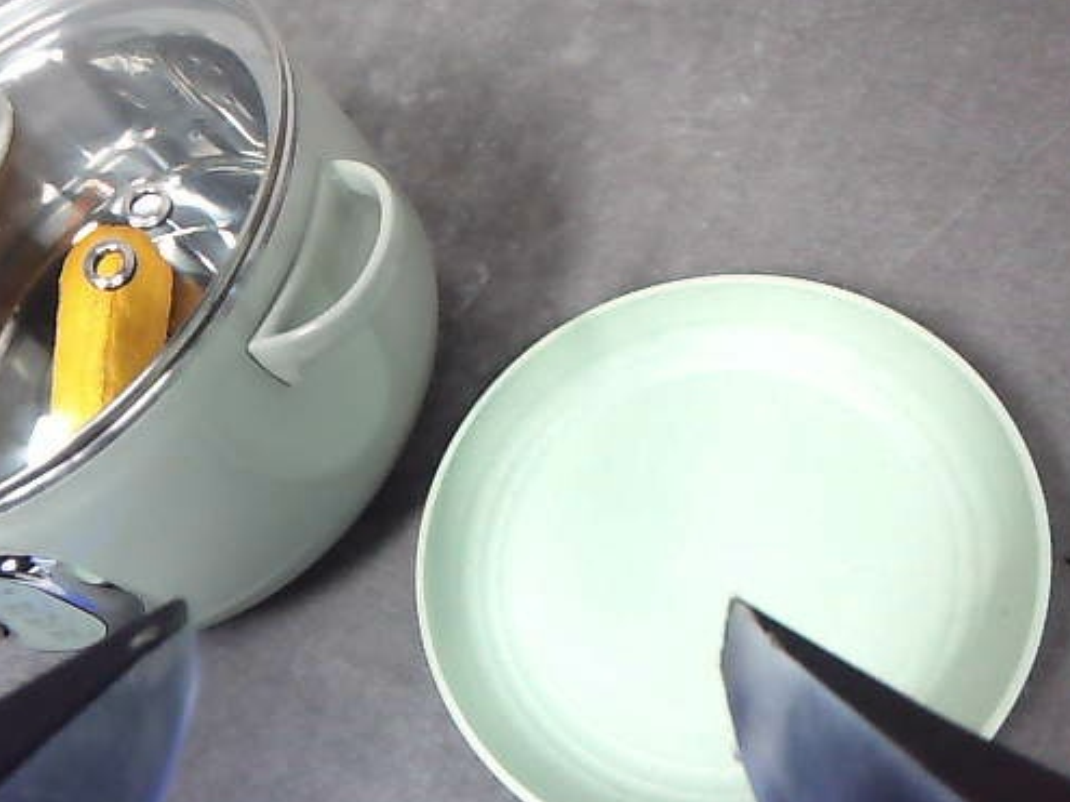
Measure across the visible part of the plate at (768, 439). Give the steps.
Actual size: about 19.8 cm
Opposite edges: (457, 721), (996, 398)
Size in pixels = sqrt((996 - 457)^2 + (721 - 398)^2) = 628 px
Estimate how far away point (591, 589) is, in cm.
34.8
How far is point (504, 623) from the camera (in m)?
0.354
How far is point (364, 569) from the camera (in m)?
0.396
